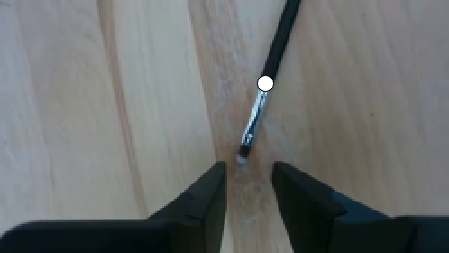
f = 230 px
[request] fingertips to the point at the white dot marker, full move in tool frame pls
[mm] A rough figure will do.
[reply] right 7 mm, up 40 mm and forward 3 mm
